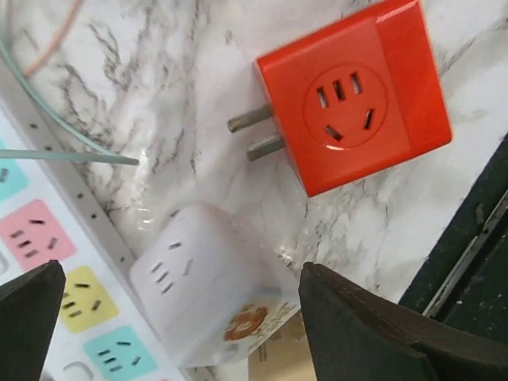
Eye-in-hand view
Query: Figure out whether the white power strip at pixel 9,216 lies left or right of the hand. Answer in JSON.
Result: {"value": "left"}
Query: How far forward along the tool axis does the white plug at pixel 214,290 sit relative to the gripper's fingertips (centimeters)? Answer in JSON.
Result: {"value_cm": 0.7}
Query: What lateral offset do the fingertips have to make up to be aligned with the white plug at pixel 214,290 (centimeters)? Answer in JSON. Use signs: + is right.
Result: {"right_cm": 1.2}
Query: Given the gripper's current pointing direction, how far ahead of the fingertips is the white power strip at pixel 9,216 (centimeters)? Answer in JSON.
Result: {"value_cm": 5.5}
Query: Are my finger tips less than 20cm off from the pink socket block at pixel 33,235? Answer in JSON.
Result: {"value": true}
